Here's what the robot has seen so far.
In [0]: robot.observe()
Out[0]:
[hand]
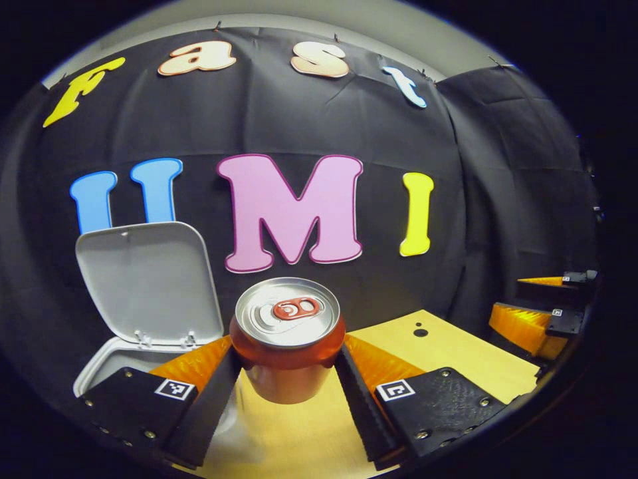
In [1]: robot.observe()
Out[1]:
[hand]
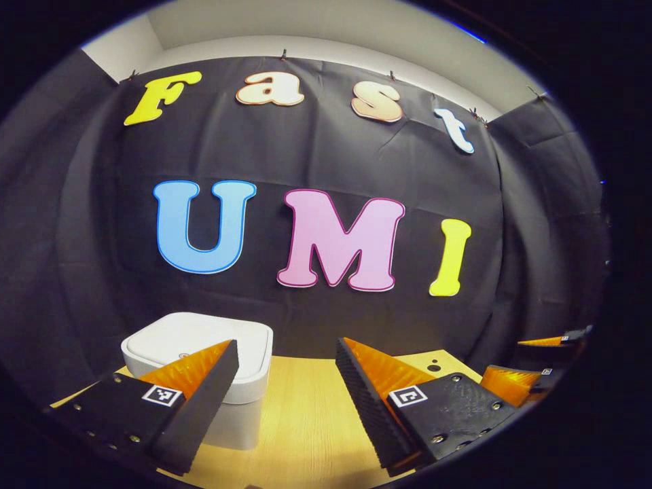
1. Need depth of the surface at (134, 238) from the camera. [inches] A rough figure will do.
It's roughly 21 inches from the lens.
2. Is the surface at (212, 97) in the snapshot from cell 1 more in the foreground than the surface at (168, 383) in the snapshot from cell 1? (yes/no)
No
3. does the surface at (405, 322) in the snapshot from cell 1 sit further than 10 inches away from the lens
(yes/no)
Yes
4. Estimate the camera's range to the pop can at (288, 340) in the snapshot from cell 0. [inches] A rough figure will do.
The depth is 4 inches.
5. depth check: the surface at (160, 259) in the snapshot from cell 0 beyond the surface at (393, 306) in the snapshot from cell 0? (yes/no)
No
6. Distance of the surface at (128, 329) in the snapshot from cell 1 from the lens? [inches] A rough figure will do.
The surface at (128, 329) in the snapshot from cell 1 sits about 22 inches away.
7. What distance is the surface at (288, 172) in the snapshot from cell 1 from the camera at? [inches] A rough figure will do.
Its depth is about 23 inches.
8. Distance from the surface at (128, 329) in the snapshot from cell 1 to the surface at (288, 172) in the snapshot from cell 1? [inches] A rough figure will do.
Around 37 inches.
